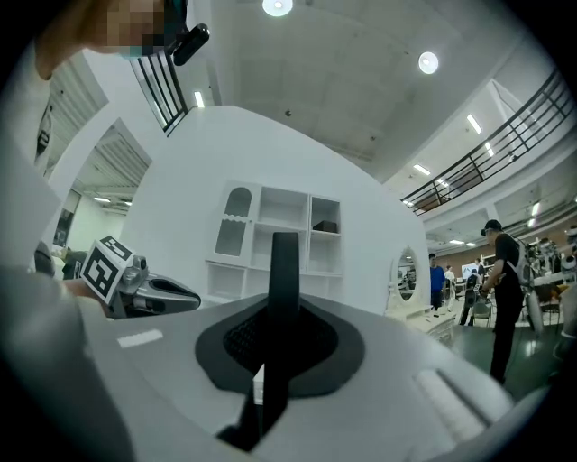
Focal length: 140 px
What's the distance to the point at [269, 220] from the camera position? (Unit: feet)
4 feet
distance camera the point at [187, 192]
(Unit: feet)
4 feet
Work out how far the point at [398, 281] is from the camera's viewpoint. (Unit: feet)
4 feet
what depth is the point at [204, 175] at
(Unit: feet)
4 feet
